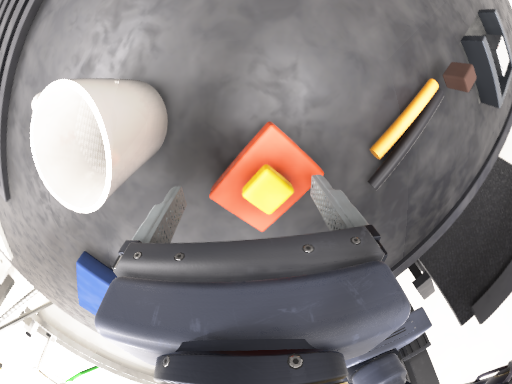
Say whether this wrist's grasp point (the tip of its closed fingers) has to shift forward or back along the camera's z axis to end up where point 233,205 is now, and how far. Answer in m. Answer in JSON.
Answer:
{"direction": "forward", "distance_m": 0.021}

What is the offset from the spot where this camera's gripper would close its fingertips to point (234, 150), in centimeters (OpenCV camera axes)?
(-1.3, -3.8, 1.7)

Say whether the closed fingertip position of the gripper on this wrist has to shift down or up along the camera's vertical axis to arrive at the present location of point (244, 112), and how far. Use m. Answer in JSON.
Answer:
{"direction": "up", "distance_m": 0.070}

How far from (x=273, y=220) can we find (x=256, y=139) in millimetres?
84

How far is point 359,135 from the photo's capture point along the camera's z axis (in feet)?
0.58

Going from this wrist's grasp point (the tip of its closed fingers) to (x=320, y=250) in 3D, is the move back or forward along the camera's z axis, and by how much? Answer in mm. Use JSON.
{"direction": "back", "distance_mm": 96}

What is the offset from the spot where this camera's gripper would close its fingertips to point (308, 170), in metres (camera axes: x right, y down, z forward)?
(0.055, -0.018, 0.006)

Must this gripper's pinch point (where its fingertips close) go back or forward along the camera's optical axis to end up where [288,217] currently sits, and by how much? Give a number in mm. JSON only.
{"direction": "forward", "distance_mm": 58}

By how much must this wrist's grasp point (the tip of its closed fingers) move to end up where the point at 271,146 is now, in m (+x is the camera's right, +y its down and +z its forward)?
(0.021, -0.037, -0.006)

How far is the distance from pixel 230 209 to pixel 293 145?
0.09 m

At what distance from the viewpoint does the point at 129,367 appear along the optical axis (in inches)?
40.64

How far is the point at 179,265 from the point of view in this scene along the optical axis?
0.215 feet

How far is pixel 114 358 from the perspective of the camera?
39.38 inches

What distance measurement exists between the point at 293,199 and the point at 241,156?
0.213 ft

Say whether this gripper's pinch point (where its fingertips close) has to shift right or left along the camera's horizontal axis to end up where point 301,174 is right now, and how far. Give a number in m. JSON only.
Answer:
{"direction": "right", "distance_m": 0.049}

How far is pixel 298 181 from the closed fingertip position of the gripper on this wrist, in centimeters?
4.9

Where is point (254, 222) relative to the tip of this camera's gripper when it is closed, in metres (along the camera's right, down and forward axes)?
(0.006, 0.032, 0.032)

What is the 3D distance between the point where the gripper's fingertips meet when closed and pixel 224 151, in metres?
0.05

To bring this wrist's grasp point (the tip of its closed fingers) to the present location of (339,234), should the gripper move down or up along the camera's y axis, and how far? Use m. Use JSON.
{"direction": "down", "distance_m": 0.019}

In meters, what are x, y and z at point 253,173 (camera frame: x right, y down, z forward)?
(-0.002, -0.016, 0.169)
